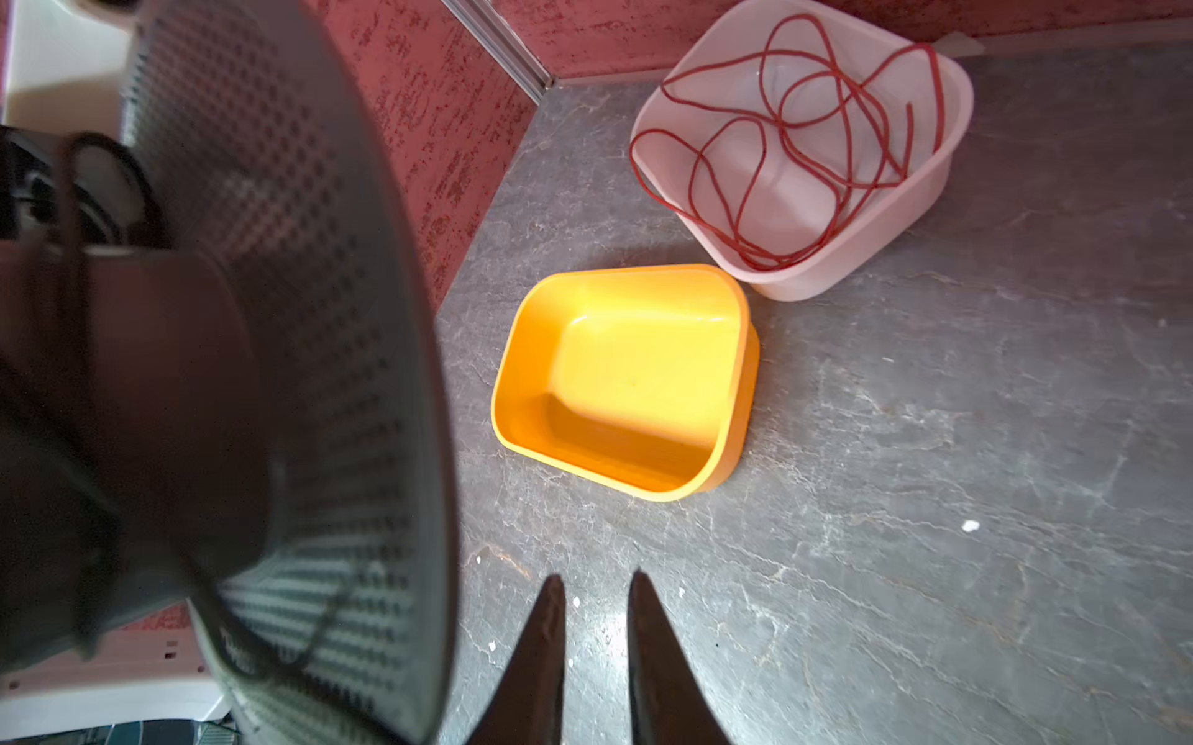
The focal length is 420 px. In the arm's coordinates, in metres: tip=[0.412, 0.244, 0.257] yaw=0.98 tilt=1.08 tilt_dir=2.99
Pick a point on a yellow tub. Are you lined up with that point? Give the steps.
Yellow tub: pixel (623, 392)
Spot straight below the gripper: (584, 601)
Error right in the image ≈ -0.134 m, ignoring height (the point only appears right of the landing spot because of the viewpoint)
Error up in the image ≈ 0.155 m
Image right, in the arm's axes = (cos(yaw), sin(yaw)) = (cos(0.98), sin(0.98)) = (0.557, 0.830)
Image up, in the arm's axes = (-sin(yaw), cos(yaw)) = (-0.830, 0.557)
Move = error right × image right + error up × image up = -0.134 × (0.557, 0.830) + 0.155 × (-0.830, 0.557) = (-0.203, -0.025) m
Target = tip + move = (0.412, 0.244) + (-0.203, -0.025) = (0.209, 0.219) m
Length of the move = √((-0.203)² + (-0.025)²) = 0.205 m
Lined up (within 0.02 m)? 0.205 ≥ 0.02, so no
